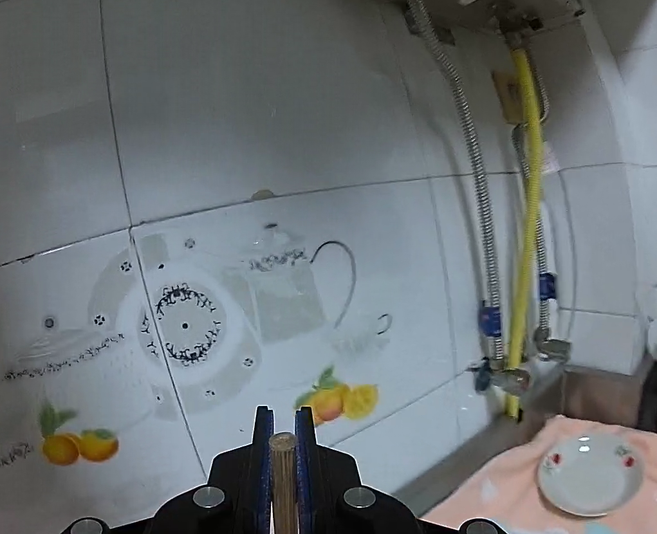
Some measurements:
How far off is point (535, 156) from whoever took this picture, in cm? Format: JSON Answer: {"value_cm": 44.1}
For this image, determine the depth of point (146, 486). Give it in cm. Format: JSON Answer: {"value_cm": 27.2}
Give an estimate of the distance between point (146, 486) and point (64, 500). Give it in cm. Format: JSON Answer: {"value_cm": 7.6}
distance camera point (323, 208)
Give it in cm. Format: JSON Answer: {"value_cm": 37.3}
Say the depth of point (326, 343). Give it in cm. Format: JSON Answer: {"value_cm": 37.3}
distance camera point (64, 500)
Give it in cm. Format: JSON Answer: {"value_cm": 23.1}
Quick one: depth of point (481, 1), in cm? Format: JSON Answer: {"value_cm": 41.5}
Looking at this photo, what's the depth of point (536, 427), in cm? Format: JSON Answer: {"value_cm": 57.5}
